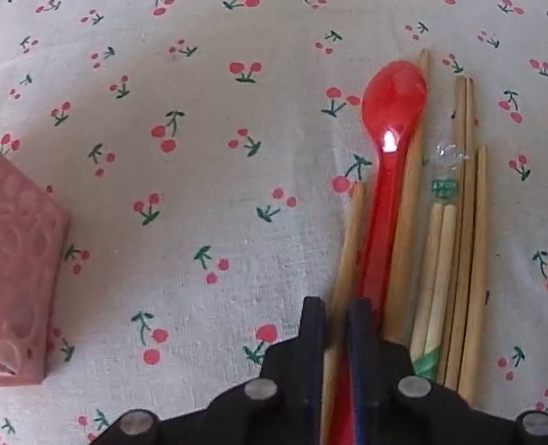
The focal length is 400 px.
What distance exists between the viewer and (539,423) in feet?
0.18

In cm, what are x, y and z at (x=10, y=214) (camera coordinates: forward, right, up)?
(10.5, -8.2, 0.2)

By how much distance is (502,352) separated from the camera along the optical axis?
0.395 ft

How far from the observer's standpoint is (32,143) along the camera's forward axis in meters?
0.15

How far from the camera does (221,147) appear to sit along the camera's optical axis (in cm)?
14.9

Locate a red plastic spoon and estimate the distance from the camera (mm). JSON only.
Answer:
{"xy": [395, 101], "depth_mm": 141}

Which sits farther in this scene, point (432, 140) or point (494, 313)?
point (432, 140)

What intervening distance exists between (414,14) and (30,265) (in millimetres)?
197

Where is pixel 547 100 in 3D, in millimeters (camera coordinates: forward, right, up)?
(154, 130, 60)

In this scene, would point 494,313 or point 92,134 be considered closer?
point 494,313

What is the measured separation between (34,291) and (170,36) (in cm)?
12.2

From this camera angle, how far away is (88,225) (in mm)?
140

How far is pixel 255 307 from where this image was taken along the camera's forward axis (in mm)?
130

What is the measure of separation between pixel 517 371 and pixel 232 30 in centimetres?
18.3

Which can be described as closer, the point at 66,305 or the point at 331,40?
the point at 66,305

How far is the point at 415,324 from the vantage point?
123 mm

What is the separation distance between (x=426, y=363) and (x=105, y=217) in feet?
0.40

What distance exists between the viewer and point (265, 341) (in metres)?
0.13
